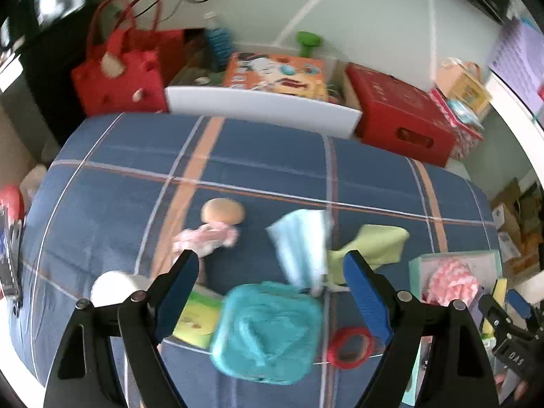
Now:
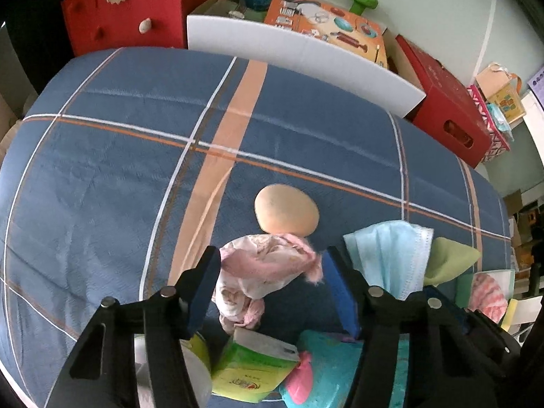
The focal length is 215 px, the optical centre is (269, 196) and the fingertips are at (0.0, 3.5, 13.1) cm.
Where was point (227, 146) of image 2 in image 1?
[192, 178]
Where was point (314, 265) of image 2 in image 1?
[226, 235]
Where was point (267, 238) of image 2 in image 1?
[205, 225]
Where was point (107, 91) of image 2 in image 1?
[115, 147]
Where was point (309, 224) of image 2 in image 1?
[236, 217]
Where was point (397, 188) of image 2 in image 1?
[324, 193]
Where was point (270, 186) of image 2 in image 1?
[214, 199]
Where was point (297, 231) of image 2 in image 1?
[225, 220]
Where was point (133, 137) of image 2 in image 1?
[134, 177]
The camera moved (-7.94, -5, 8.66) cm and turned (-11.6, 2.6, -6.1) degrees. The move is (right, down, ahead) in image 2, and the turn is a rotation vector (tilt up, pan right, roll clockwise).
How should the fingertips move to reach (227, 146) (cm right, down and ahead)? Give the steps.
In image 1: (192, 178)
Lens distortion: too large to triangulate
Depth ≈ 18.8 cm
Right of the camera ≈ -3.8 cm
Down from the camera ≈ -4.5 cm
Offset = (right, down, depth) - fingertips = (-3.8, -4.5, 18.8) - (0.0, 3.5, 13.1) = (-3.8, -8.0, 5.7) cm
Would the fingertips close on that exact spot? no
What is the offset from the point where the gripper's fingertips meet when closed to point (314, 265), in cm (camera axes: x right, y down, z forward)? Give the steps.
In image 1: (226, 235)
Lens distortion: small
Without the rotation = (226, 235) rotated by (11.6, -2.6, 6.1) degrees = (215, 186)
Disparity in x = 215 - 314 = -99 px
Pixels from centre = 215 - 269 = -54 px
Depth = (focal length × move right - pixels from centre × move ahead) / disparity = (215 × (-7.94) - (-54) × 8.66) / (-99) = (-1707.1 - (-467.64)) / (-99) = -1239.46 / (-99) = 12.5 cm
Right of the camera ≈ 2.8 cm
Down from the camera ≈ 4.2 cm
Offset = (right, down, depth) - fingertips = (2.8, 4.2, 12.5) - (0.0, 3.5, 13.1) = (2.8, 0.7, -0.6) cm
Would the fingertips close on that exact spot? maybe
